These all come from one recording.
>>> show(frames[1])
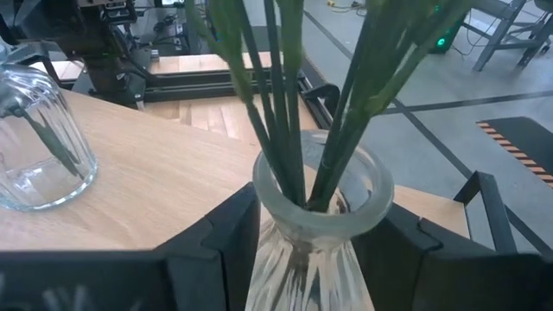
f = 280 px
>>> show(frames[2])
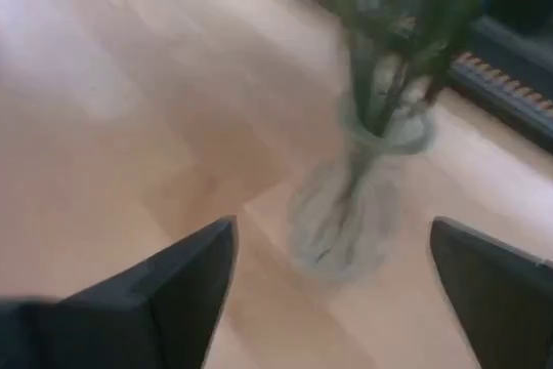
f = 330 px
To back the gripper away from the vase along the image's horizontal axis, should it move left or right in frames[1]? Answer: Right.
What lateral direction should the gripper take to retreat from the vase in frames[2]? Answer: Left.
